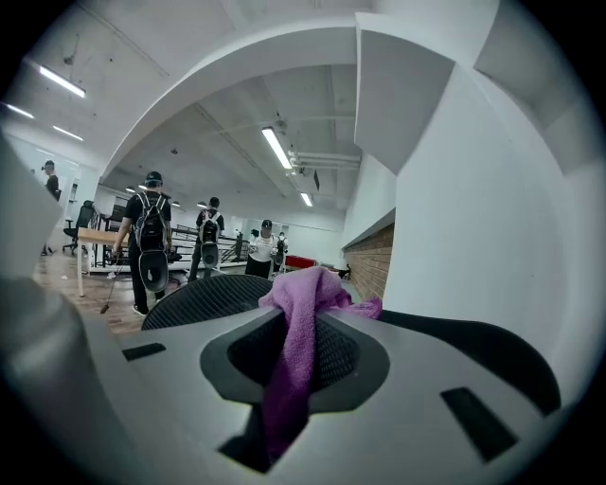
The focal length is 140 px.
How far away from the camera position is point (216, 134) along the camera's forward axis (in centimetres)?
247.8

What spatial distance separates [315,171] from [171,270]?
4135 millimetres

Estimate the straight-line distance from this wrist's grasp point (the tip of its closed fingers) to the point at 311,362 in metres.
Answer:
0.046

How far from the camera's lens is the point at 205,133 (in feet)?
7.920

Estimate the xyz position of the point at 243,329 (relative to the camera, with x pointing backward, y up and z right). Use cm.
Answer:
(-6.5, -4.8, -3.0)

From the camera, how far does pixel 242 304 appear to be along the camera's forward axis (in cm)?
14.1

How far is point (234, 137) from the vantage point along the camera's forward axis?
264.5cm

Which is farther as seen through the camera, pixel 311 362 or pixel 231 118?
pixel 231 118

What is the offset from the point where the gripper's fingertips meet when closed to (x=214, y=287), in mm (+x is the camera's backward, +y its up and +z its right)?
(-29, 0, -87)

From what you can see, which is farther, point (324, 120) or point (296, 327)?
point (324, 120)

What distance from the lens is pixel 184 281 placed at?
97.79 inches

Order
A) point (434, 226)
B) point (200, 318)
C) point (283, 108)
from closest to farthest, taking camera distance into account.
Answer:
point (200, 318) < point (434, 226) < point (283, 108)

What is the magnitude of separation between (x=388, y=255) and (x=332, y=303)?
102.8 centimetres

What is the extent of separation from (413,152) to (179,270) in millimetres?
4344

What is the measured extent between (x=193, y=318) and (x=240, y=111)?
3123 mm

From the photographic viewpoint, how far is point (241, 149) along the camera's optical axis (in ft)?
9.985

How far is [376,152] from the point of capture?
17.59 inches

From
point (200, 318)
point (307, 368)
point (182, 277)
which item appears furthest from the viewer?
point (182, 277)

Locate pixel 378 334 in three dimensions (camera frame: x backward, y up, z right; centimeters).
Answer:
(-6.1, -5.1, 4.1)

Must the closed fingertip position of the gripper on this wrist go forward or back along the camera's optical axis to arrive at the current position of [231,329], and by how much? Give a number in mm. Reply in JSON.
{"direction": "back", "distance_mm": 44}

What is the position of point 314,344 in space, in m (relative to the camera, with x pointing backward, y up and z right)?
(-0.087, -0.075, 0.010)

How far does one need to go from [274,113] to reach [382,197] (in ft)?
7.843

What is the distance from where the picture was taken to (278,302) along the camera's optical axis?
0.100 m

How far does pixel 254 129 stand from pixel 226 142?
35.70 inches

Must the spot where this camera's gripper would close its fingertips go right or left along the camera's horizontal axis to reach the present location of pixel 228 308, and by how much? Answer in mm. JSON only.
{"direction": "left", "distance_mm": 68}

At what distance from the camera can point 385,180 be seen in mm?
767
